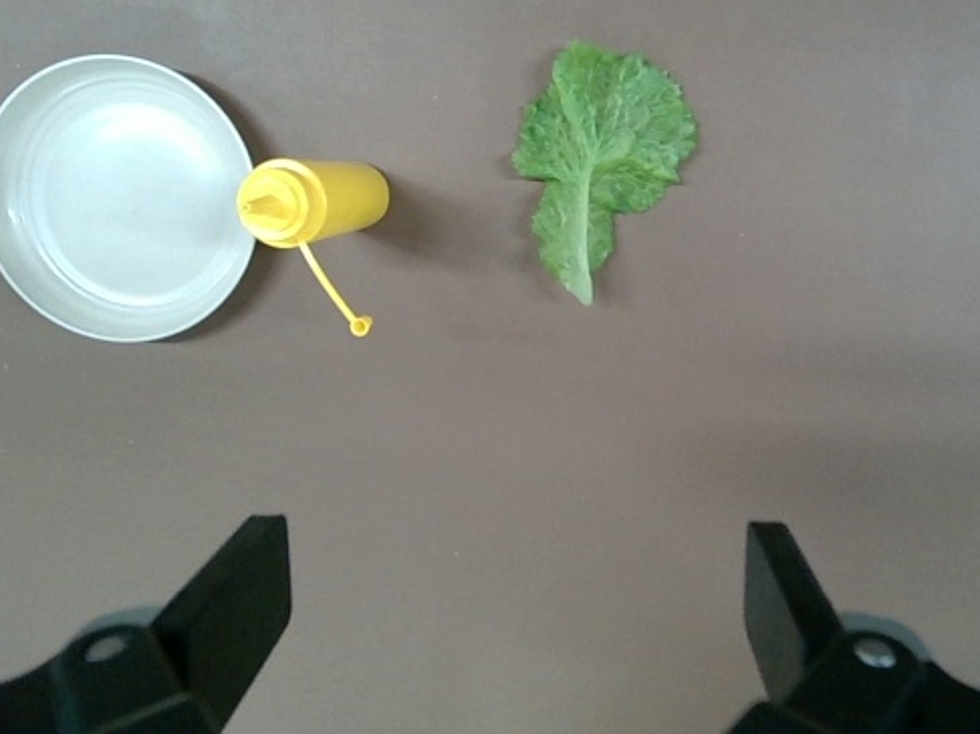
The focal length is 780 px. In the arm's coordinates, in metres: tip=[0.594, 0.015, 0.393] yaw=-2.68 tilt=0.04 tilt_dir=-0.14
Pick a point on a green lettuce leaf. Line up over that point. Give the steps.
Green lettuce leaf: pixel (607, 136)
Where the gripper would land: (575, 292)
Gap right in the image: about 0.023 m
Gap up in the image: about 0.106 m
Image right, in the arm's axes = (cos(yaw), sin(yaw)) = (cos(-2.68), sin(-2.68)) = (-0.895, -0.445)
Image up, in the arm's axes = (-sin(yaw), cos(yaw)) = (0.445, -0.895)
Move = gap right * image right + gap up * image up = 0.023 * (-0.895, -0.445) + 0.106 * (0.445, -0.895) = (0.027, -0.105) m
Target = tip + move = (0.594, 0.015) + (0.027, -0.105) = (0.621, -0.090) m
Distance to move = sqrt(0.027^2 + (-0.105)^2) = 0.108 m
Lined up before moving (within 0.02 m)? 0.108 >= 0.02, so no
